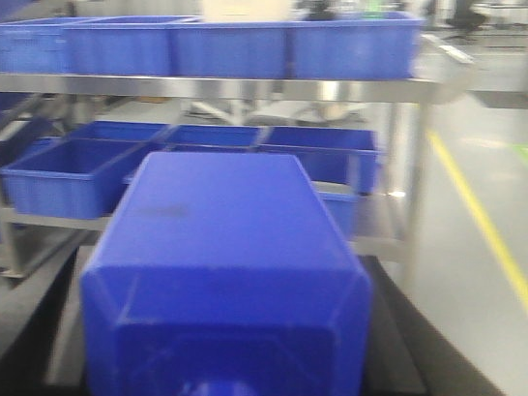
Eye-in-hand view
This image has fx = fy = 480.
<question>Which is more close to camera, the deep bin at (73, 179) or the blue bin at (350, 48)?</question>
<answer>The blue bin</answer>
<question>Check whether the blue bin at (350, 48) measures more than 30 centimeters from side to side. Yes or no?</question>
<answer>No</answer>
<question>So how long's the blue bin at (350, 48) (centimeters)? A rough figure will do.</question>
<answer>33 centimeters</answer>
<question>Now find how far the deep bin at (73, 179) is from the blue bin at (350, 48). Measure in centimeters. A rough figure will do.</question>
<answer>102 centimeters</answer>
